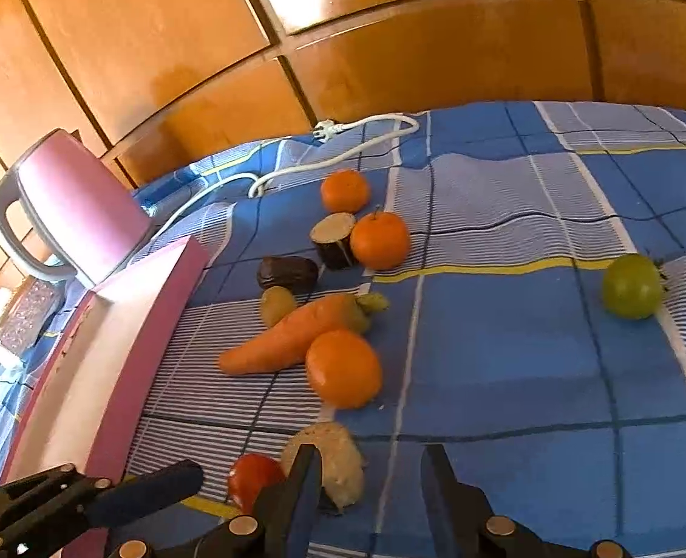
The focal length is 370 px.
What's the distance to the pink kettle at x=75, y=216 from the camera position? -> 15.8 inches
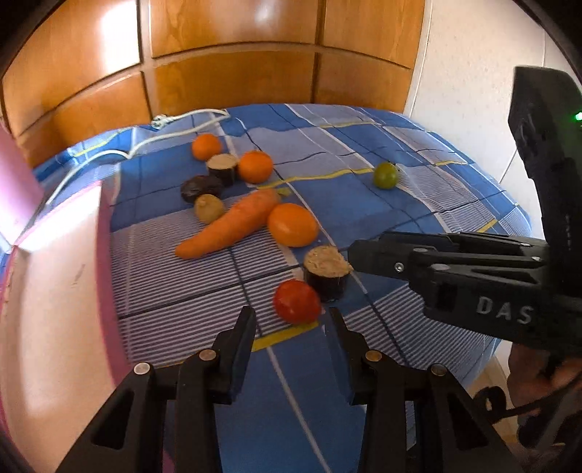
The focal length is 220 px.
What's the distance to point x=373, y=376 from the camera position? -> 2.6 inches
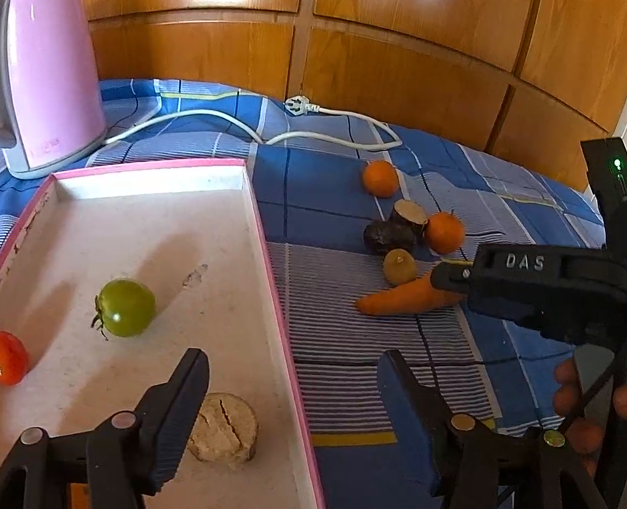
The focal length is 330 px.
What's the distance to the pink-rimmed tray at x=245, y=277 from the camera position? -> 8.4 inches
